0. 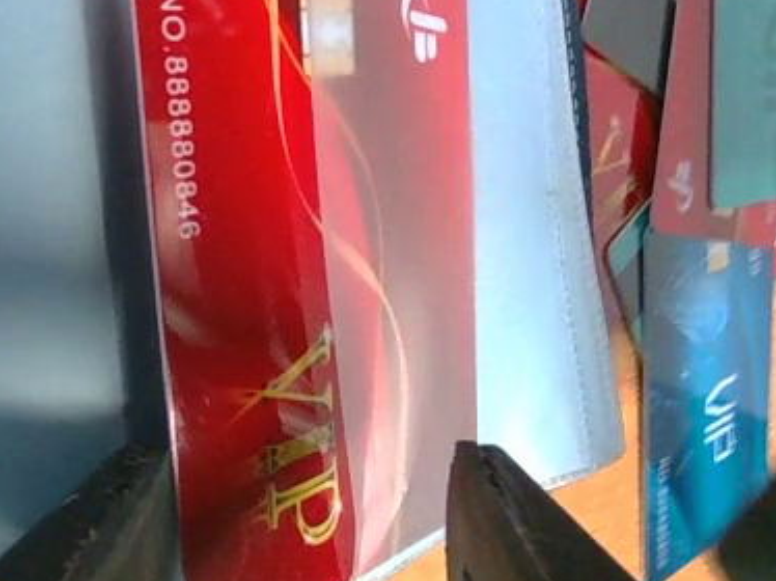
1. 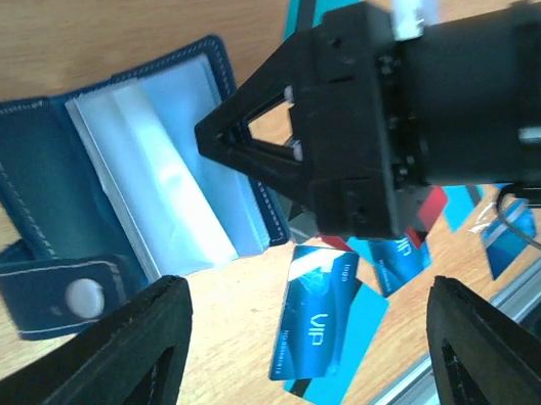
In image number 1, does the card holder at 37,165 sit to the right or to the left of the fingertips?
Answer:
left
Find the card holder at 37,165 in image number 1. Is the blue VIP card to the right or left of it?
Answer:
right
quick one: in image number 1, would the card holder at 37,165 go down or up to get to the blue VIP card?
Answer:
down
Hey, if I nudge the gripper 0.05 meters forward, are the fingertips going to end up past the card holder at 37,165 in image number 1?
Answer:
no
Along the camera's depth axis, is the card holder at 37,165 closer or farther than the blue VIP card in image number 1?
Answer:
closer
